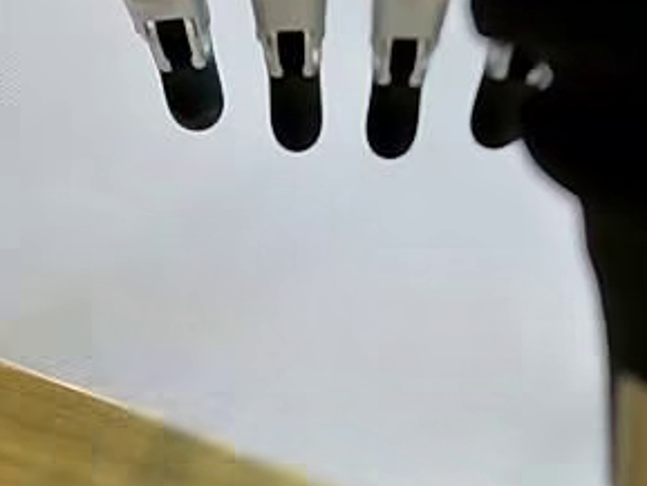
**Question:** Find the distance between the spot at [95, 408] and the camera. Give it in m.
**Answer:** roughly 0.185 metres

**Question:** distance from camera to the spot at [21, 386]? Give it in m.
**Answer:** roughly 0.180 metres

**Question:** Estimate depth: the spot at [173, 446]. Give it in m.
**Answer:** roughly 0.190 metres

**Question:** Which of the spot at [142, 473] and the spot at [607, 442] is at the front, depth-wise?
**Answer:** the spot at [142, 473]

**Question:** What's the distance to the spot at [639, 377] from the camera position? Give it in m.
**Answer:** roughly 0.065 metres

